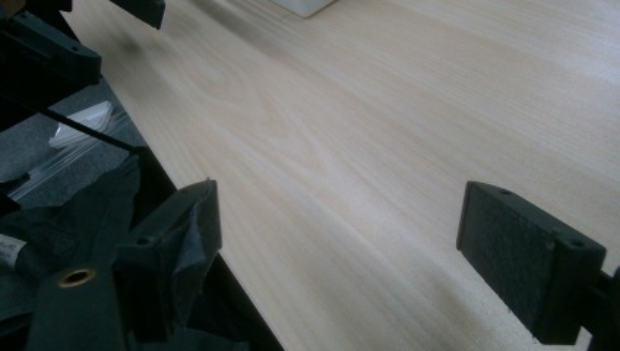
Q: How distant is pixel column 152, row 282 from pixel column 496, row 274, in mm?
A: About 81 mm
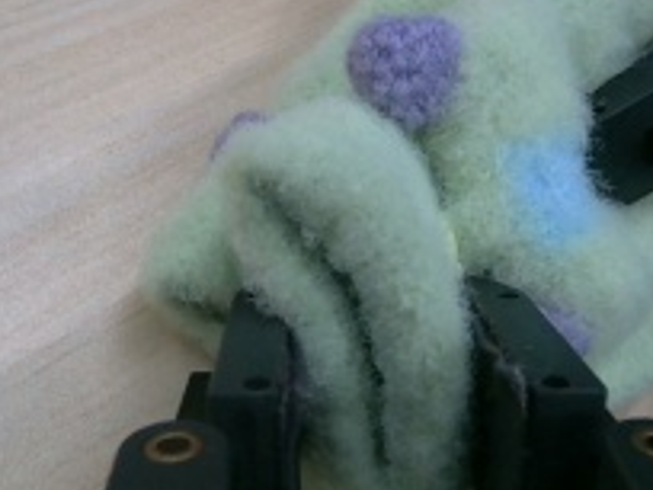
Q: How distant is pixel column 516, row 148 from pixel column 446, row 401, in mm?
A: About 43 mm
